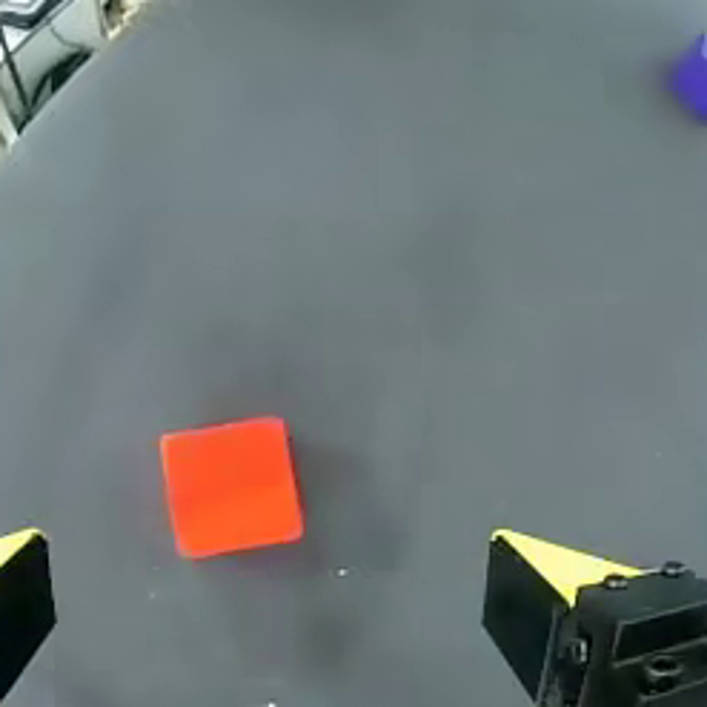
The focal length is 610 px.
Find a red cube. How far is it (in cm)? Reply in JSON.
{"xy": [230, 485], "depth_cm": 13.5}
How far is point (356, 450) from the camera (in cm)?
17.1
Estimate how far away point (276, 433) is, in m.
0.14
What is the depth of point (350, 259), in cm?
18.6
